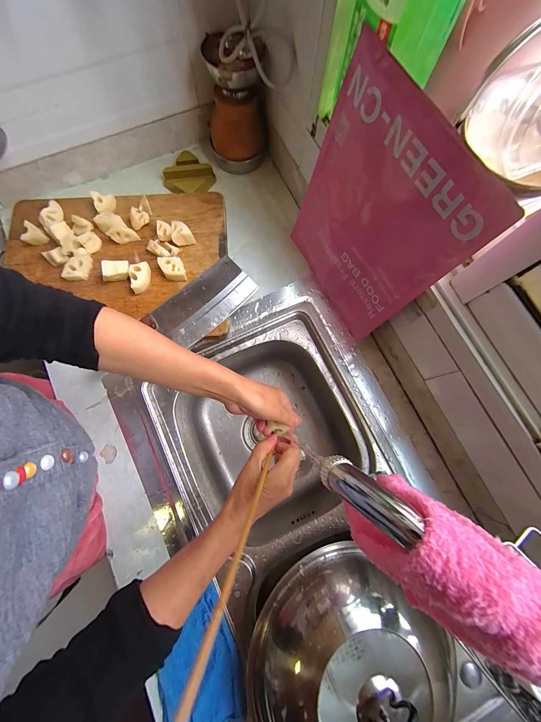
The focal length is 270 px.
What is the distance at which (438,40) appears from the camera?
0.28 metres

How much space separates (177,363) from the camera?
1.037 ft

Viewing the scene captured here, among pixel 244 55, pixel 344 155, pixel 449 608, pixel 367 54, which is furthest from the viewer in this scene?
pixel 244 55

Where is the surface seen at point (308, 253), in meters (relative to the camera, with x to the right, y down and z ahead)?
(0.076, -0.211, 0.534)

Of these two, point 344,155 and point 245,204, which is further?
point 245,204

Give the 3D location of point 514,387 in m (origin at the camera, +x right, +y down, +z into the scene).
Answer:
(0.306, 0.033, 0.339)

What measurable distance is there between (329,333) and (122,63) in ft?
1.91

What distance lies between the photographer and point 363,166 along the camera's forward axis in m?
0.36

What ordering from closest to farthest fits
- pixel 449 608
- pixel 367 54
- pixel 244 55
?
pixel 449 608
pixel 367 54
pixel 244 55

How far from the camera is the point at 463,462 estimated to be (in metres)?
0.43

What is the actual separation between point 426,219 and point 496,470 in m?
0.34

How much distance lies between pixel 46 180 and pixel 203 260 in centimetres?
36.7

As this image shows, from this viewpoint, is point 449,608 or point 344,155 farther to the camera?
point 344,155

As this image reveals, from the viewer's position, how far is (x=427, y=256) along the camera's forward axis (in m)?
0.34

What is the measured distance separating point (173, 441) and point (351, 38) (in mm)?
613

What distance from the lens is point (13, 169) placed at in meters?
0.51

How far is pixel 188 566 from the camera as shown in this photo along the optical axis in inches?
12.32

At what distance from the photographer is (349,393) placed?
50.2 cm

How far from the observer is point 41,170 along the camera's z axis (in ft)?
1.73

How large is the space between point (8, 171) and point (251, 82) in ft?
1.56

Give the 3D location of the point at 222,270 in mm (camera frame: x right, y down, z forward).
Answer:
(-91, -172, 513)

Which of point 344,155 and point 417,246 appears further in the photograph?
point 344,155

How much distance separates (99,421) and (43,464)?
0.23 metres
